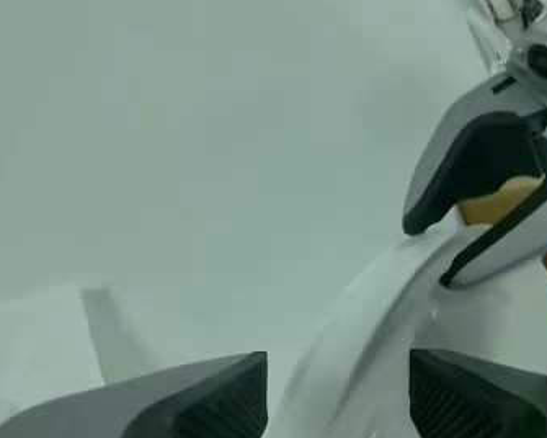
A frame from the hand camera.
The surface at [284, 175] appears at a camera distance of 0.293 m.
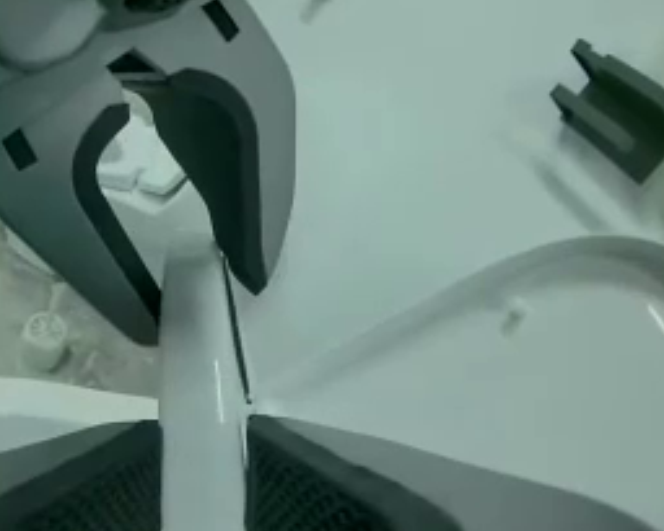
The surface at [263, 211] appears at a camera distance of 0.143 m.
